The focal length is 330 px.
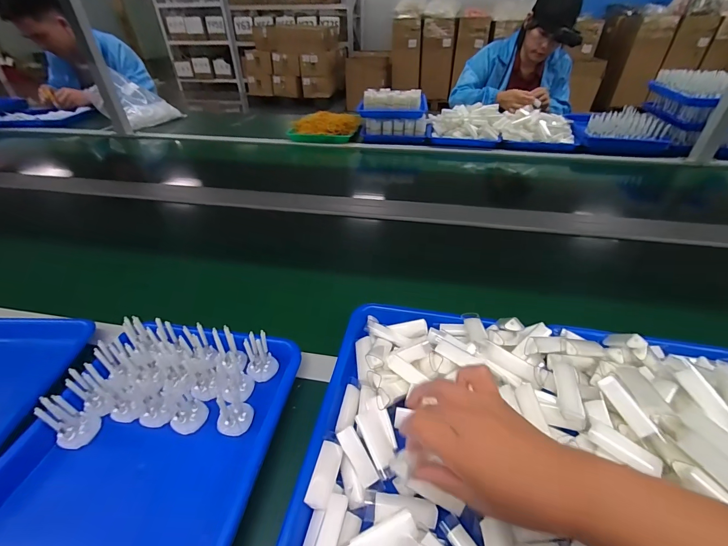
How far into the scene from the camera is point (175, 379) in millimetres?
395

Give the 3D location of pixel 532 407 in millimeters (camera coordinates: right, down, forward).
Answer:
(164, 131, 326)

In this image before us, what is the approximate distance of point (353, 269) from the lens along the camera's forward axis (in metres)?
2.922

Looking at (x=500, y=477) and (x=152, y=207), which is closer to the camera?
(x=500, y=477)

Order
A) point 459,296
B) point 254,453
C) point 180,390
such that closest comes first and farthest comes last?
1. point 254,453
2. point 180,390
3. point 459,296

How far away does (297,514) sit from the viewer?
0.292 meters

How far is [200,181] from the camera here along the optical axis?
215.8cm

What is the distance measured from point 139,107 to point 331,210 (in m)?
1.317

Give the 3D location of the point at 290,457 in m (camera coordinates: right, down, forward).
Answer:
(-0.084, 0.209, 0.379)

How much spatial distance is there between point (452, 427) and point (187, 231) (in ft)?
7.032

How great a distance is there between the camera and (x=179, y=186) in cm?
216.5

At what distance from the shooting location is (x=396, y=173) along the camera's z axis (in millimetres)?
1258

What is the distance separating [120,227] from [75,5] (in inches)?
35.98

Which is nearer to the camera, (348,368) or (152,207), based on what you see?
(348,368)

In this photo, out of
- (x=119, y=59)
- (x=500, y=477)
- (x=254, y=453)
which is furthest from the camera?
(x=119, y=59)

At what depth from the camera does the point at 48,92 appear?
1517mm

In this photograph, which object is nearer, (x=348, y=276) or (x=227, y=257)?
(x=227, y=257)

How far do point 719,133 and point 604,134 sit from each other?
0.263 metres

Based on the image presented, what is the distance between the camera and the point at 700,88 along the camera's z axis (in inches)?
40.76

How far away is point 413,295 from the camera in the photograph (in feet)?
9.078

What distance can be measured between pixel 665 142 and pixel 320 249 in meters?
2.160

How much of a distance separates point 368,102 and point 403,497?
1149 millimetres

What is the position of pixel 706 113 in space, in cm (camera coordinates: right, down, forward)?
(99.6, -46.3, 97.2)
